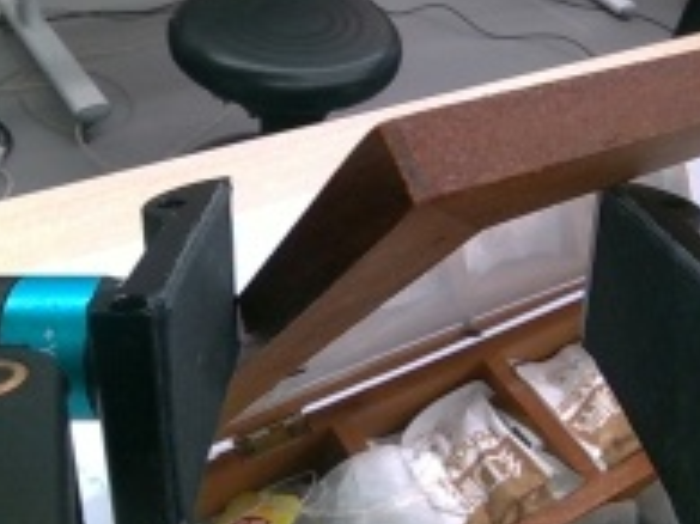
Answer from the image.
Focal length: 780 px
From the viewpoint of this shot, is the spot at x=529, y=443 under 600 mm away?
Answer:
Yes
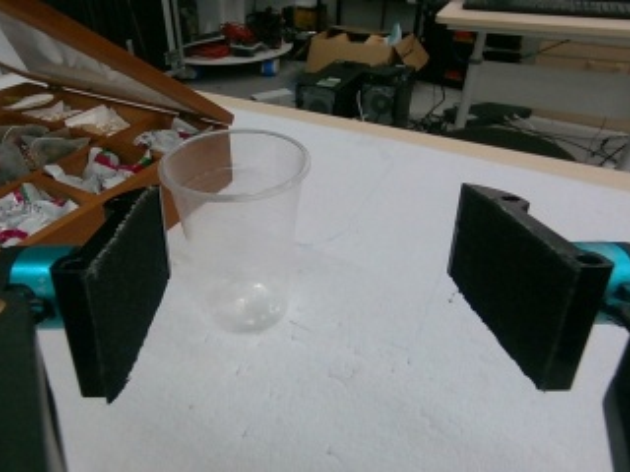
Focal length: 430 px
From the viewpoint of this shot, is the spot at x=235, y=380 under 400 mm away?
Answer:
Yes
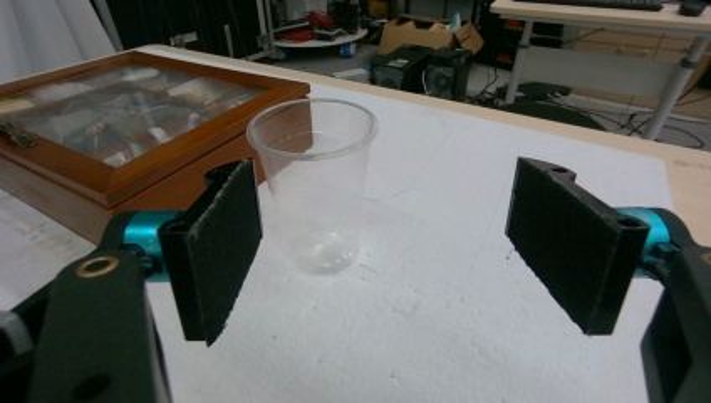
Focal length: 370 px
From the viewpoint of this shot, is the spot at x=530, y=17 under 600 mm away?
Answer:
No
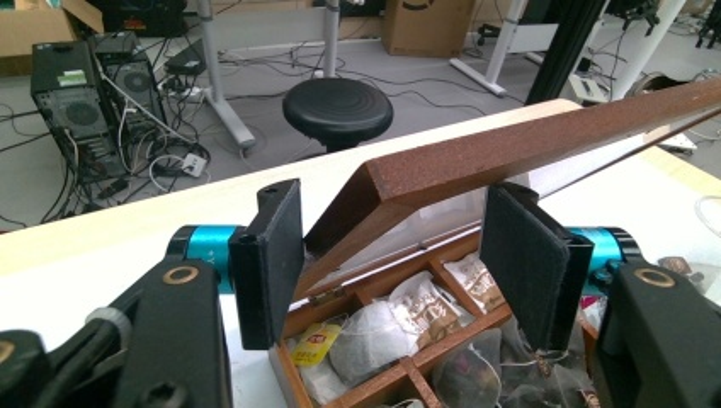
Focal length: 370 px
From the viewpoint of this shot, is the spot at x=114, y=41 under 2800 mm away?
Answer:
Yes
